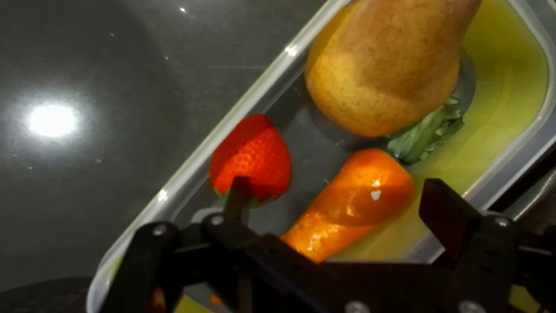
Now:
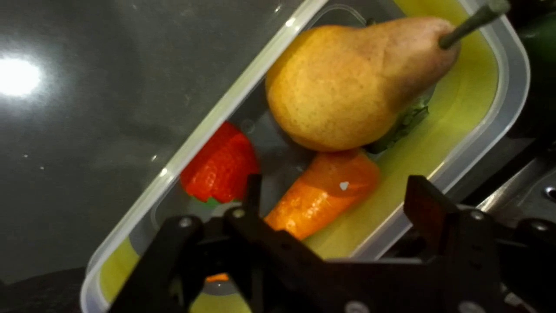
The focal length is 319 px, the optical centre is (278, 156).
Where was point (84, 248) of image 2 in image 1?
[70, 256]
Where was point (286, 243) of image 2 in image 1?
on the gripper
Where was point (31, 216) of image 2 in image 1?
[18, 219]
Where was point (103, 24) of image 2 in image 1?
[94, 20]
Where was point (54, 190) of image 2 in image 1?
[42, 191]
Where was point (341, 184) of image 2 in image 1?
moved
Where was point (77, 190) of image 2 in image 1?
[64, 191]
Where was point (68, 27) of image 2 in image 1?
[60, 24]
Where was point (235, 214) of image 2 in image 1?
on the gripper
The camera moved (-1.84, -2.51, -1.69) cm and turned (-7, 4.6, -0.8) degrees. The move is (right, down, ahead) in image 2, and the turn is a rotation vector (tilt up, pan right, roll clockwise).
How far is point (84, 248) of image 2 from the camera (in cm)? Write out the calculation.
Same point in image 1: (70, 256)
Lens distortion: small
Corrected for the turn = (70, 256) rotated by (7, -4.6, 0.8) degrees = (37, 216)
Shift in x = 37 - 84 = -47 px
Pixels from centre = 37 - 278 = -241 px
Depth = (focal length * move right - pixels from centre * move ahead) / shift = (319 * (-1.84) - (-241) * (-1.69)) / (-47) = (-586.96 - 407.29) / (-47) = -994.25 / (-47) = 21.2 cm
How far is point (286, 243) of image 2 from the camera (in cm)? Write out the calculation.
Same point in image 1: it moves with the camera, so can't triangulate
Depth by eye: about 9.4 cm
